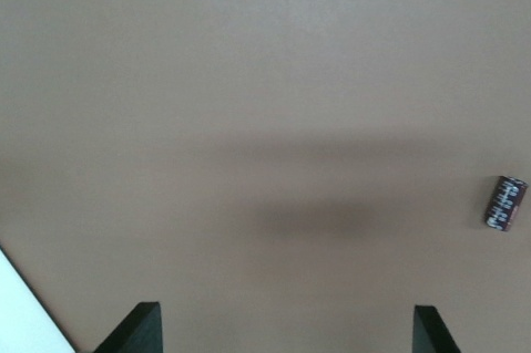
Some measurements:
Q1. Width of the dark component located at (510, 190) greater than 5 cm?
A1. no

Q2. What's the depth to the dark component located at (510, 190)?
A2. Approximately 49.2 cm.

Q3. How long is the dark component located at (510, 190), measured along its longest visible side?
A3. close to 6.2 cm

